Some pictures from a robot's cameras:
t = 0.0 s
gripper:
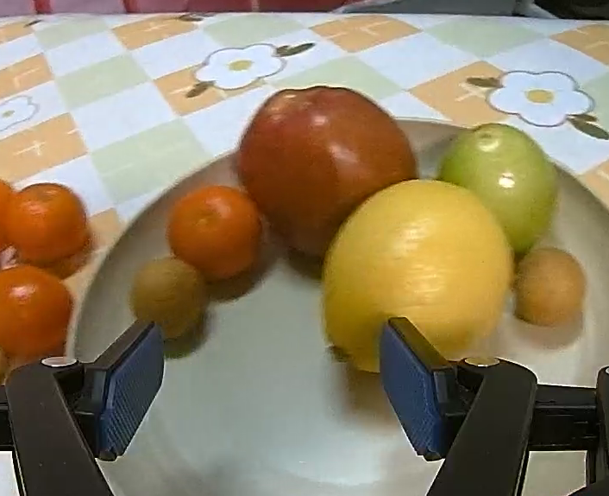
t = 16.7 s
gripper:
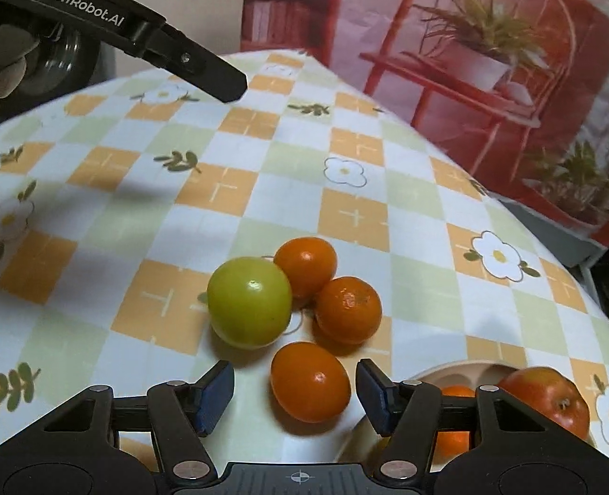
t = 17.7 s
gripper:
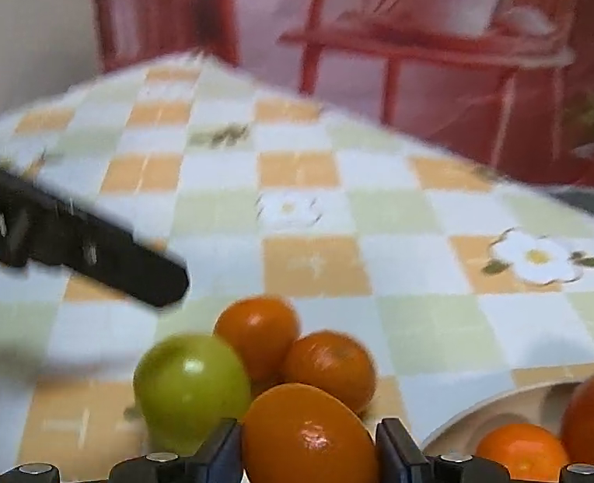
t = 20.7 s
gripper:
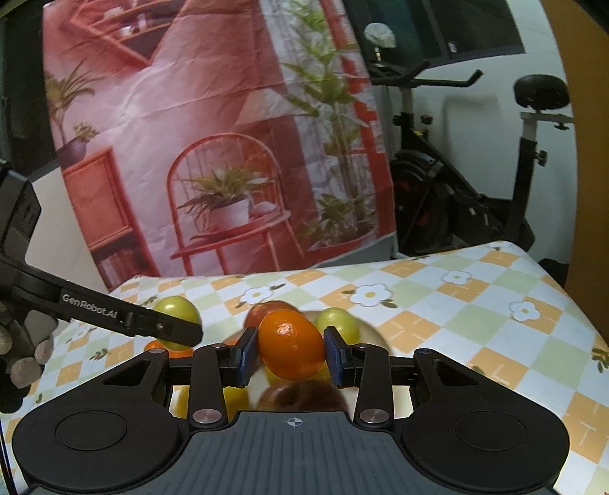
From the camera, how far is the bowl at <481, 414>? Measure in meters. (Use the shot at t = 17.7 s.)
It's roughly 0.204 m from the lens.
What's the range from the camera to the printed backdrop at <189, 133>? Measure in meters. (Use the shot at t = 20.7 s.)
Depth: 0.838 m.
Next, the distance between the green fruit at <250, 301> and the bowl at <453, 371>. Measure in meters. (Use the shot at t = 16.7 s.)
0.114 m
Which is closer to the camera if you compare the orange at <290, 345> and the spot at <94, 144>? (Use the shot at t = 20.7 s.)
The orange at <290, 345> is closer to the camera.
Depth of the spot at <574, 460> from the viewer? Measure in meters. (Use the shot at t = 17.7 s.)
0.176 m, roughly.
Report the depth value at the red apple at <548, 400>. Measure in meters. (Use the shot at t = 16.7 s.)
About 0.128 m.
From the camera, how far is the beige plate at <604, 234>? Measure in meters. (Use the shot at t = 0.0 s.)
Close to 0.215 m.
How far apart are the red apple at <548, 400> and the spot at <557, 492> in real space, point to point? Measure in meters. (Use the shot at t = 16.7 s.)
My estimate is 0.119 m.
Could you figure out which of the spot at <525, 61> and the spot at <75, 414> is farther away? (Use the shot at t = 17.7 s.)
The spot at <525, 61>.
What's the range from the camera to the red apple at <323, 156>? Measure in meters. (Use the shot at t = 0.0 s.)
The red apple at <323, 156> sits about 0.220 m away.
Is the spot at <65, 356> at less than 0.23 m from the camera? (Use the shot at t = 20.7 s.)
No.
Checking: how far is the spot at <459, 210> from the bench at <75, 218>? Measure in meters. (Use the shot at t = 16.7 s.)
The distance is about 0.331 m.
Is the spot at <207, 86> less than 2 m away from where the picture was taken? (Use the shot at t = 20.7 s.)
Yes.
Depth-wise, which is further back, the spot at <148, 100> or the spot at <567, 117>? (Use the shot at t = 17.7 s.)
Probably the spot at <567, 117>.
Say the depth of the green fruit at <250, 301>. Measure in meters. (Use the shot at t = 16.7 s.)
Roughly 0.162 m.
